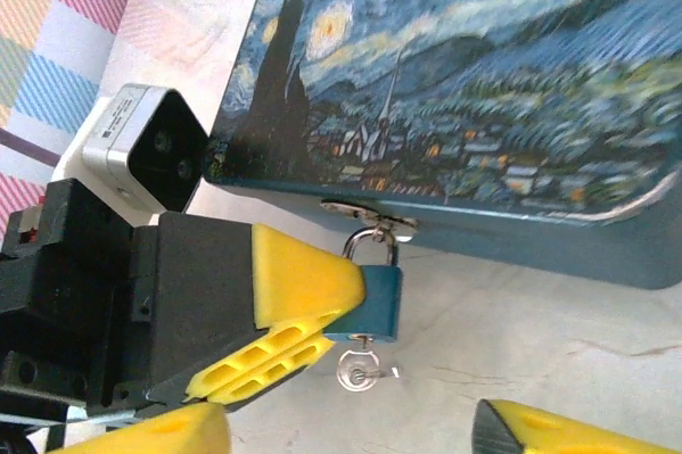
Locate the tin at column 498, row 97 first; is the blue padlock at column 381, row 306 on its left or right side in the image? left
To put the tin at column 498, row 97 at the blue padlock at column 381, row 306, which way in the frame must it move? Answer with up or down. down
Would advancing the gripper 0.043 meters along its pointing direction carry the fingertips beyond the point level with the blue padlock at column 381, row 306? no
